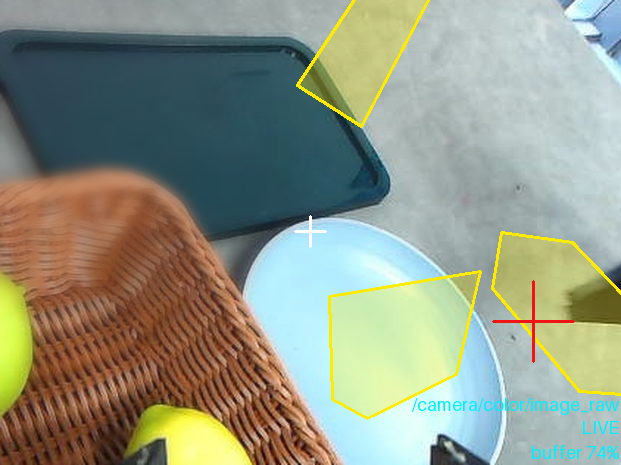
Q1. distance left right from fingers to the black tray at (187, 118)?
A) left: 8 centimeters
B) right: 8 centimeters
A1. A)

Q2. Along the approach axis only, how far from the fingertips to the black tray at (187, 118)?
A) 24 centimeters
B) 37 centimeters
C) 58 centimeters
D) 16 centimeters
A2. B)

